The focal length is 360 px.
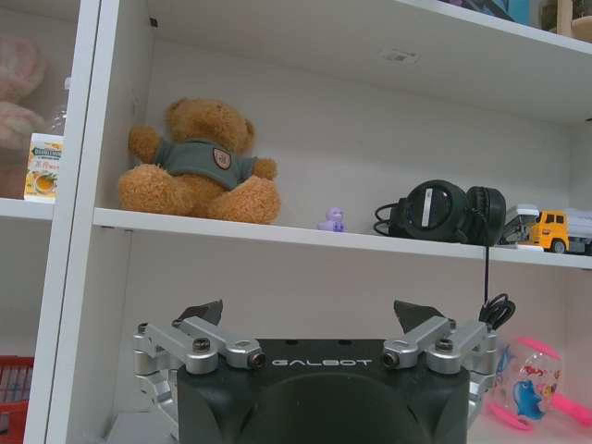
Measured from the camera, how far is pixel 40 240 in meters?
0.580

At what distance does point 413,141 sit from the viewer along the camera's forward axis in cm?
75.9

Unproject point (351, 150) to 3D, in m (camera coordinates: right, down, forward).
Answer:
(0.120, -0.148, 0.723)

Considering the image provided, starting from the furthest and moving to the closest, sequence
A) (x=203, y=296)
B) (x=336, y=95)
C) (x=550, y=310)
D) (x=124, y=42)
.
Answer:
(x=550, y=310) → (x=336, y=95) → (x=203, y=296) → (x=124, y=42)

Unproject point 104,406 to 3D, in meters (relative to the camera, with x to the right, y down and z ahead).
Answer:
(-0.277, 0.270, 0.532)

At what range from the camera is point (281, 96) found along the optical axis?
690mm

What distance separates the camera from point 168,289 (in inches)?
24.98

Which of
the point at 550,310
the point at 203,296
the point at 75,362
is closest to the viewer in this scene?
the point at 75,362

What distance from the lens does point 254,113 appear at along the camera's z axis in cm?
67.6

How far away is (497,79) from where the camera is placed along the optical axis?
67.6 cm

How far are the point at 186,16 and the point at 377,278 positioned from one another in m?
0.577

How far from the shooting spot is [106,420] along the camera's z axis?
0.555 m

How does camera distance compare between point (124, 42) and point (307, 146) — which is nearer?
point (124, 42)

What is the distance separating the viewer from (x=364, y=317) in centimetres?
72.1

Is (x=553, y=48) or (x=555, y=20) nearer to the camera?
(x=553, y=48)

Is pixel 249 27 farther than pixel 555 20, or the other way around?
pixel 555 20

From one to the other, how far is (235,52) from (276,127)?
15.3 cm

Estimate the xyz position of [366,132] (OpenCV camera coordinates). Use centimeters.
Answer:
(15.2, -18.6, 73.3)

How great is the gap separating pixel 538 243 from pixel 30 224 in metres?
0.883

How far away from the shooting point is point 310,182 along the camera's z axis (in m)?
0.699

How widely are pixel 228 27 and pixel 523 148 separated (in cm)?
69.8

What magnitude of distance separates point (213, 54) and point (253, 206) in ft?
1.194

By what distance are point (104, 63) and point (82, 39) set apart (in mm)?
33
